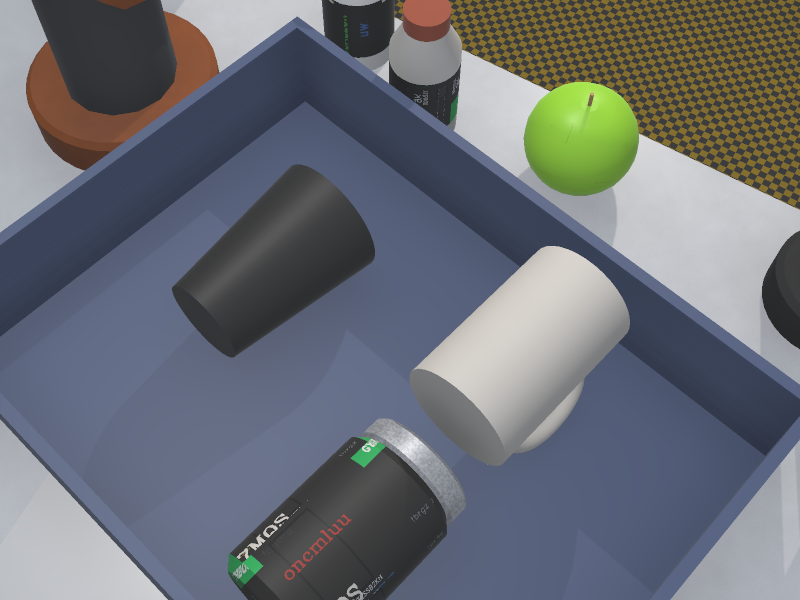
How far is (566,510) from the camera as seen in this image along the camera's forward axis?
58.2cm

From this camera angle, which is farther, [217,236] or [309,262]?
[217,236]

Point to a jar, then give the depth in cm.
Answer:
(353,522), 50.4 cm

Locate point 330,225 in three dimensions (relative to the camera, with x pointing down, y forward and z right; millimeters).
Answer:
(-43, 595, -40)

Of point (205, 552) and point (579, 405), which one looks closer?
point (205, 552)

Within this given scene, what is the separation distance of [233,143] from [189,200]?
0.049 m

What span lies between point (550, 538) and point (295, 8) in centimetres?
44.0

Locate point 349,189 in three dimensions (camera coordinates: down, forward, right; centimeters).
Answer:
(-7.4, 69.2, -3.4)

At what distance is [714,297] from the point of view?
2.152 feet

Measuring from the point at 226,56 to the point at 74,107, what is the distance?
124mm

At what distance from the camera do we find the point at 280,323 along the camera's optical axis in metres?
0.605

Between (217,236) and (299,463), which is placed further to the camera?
(217,236)

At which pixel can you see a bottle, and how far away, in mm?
(427, 58), 645 mm

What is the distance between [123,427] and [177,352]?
5.6cm

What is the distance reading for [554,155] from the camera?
0.649 meters

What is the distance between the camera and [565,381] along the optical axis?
1.758 feet

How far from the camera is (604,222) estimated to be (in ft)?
2.244

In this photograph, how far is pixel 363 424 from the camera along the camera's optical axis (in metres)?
0.607

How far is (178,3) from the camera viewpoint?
2.563 feet
